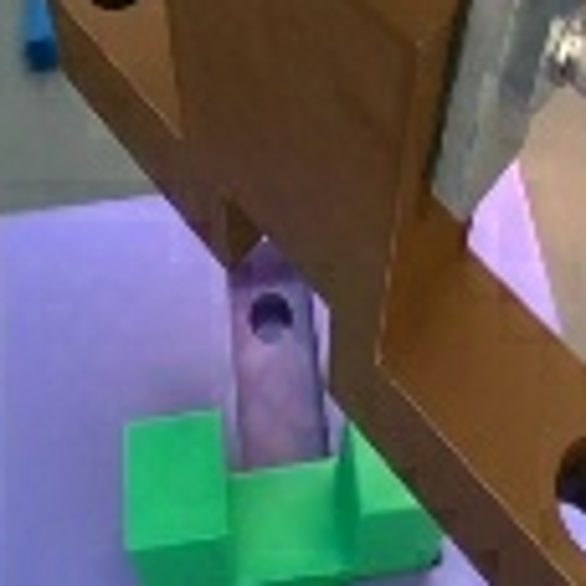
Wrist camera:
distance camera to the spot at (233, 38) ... 16 cm.
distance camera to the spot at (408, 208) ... 15 cm.
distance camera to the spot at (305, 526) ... 29 cm.
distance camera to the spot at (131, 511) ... 24 cm.
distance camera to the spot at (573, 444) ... 18 cm.
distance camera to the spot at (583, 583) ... 16 cm.
